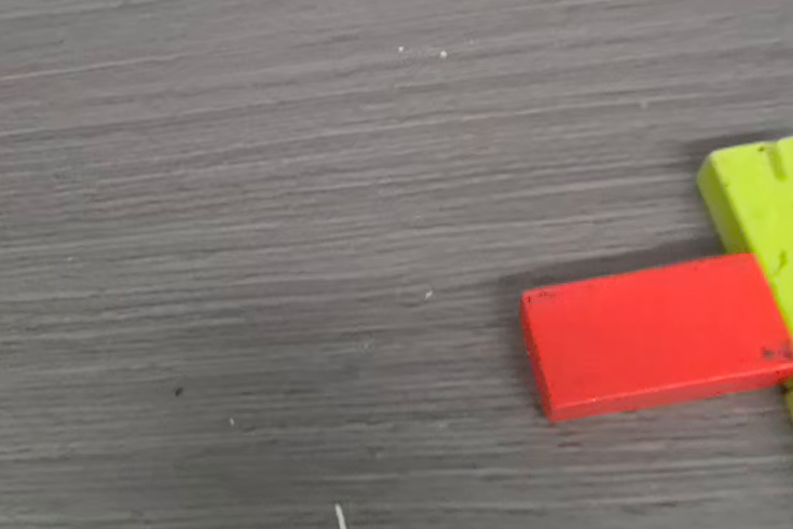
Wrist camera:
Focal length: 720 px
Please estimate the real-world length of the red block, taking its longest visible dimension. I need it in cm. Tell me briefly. The real-world length of the red block comes to approximately 6.3 cm.
